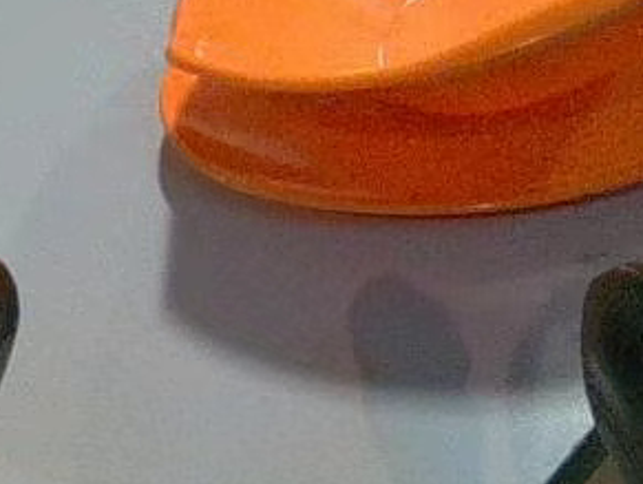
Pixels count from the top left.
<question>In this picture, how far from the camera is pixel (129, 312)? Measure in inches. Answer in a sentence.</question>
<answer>It's roughly 10.0 in from the lens.</answer>
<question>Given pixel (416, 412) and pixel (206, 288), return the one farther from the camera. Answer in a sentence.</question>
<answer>Pixel (206, 288) sits farther back.</answer>
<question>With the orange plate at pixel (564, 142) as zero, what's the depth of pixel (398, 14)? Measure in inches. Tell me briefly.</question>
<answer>2.7 in, approximately.</answer>
